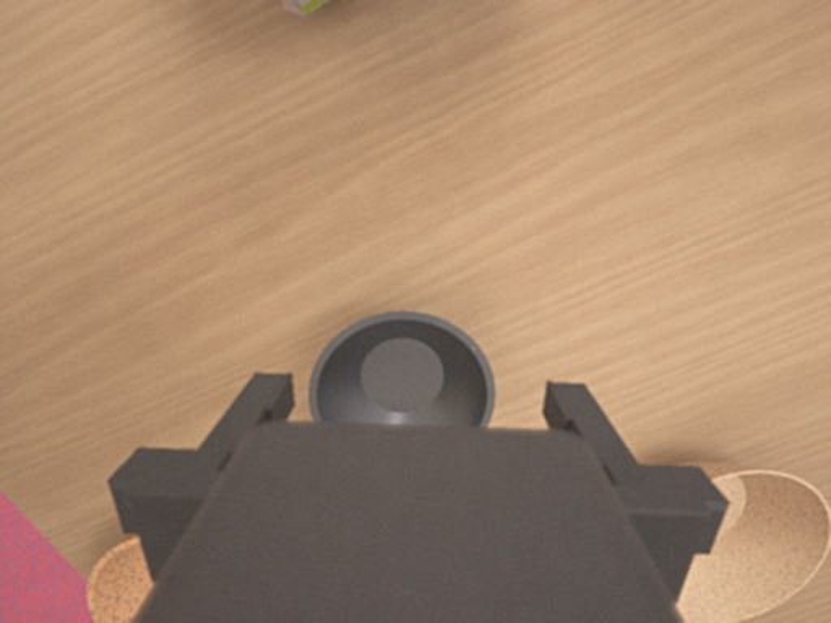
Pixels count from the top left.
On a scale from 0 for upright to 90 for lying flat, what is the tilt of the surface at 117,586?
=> 42 deg
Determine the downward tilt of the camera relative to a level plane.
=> 72 deg
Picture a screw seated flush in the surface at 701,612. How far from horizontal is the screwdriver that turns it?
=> 28 deg
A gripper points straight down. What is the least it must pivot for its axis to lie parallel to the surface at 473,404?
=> 34 deg
